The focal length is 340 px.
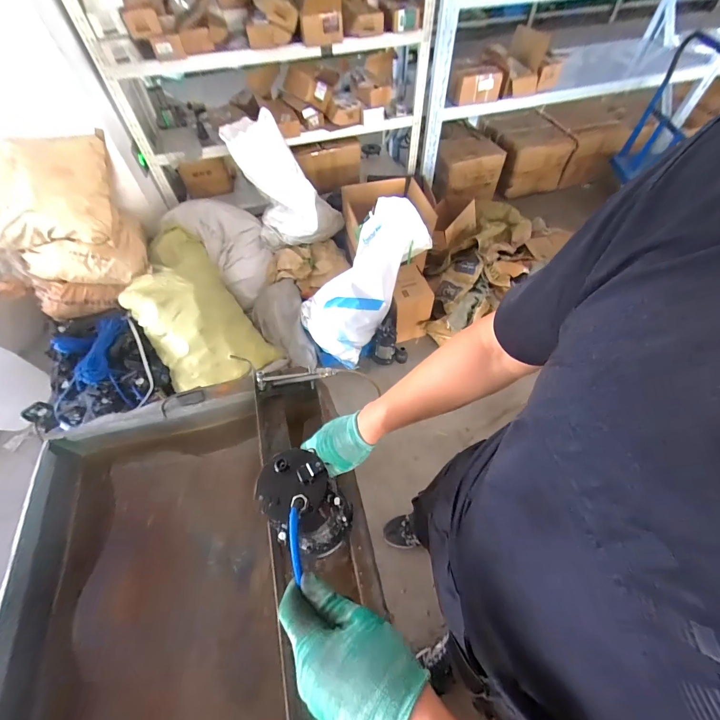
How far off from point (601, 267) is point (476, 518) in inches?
9.81

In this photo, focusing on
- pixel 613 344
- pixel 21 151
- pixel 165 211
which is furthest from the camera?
pixel 165 211

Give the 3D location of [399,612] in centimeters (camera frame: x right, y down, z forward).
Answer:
(13.1, 83.9, 112.1)

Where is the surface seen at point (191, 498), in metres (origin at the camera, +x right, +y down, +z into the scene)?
(-0.382, 0.314, 0.764)

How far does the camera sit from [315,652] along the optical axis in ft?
0.852

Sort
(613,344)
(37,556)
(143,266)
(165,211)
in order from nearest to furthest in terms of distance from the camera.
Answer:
1. (613,344)
2. (37,556)
3. (143,266)
4. (165,211)

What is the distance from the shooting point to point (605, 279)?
9.26 inches

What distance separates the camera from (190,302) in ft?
4.555

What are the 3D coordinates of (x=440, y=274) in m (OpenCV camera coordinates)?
(0.416, -0.443, 1.733)

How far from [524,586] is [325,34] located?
2048 millimetres

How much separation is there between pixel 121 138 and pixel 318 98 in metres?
0.934

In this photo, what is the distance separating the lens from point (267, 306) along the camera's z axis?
1.595 meters

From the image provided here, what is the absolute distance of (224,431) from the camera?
0.786 m

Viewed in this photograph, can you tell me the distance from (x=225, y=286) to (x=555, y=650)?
1.664 meters

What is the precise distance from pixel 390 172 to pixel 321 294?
1484 millimetres

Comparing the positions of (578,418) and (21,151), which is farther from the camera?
(21,151)

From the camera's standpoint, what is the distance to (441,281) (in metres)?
1.705

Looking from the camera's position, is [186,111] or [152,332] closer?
[152,332]

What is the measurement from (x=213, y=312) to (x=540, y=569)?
1.460 metres

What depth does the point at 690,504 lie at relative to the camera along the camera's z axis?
16.5cm

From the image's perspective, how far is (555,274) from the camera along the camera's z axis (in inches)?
12.11

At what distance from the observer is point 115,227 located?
1365 mm

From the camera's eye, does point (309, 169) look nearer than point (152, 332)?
No
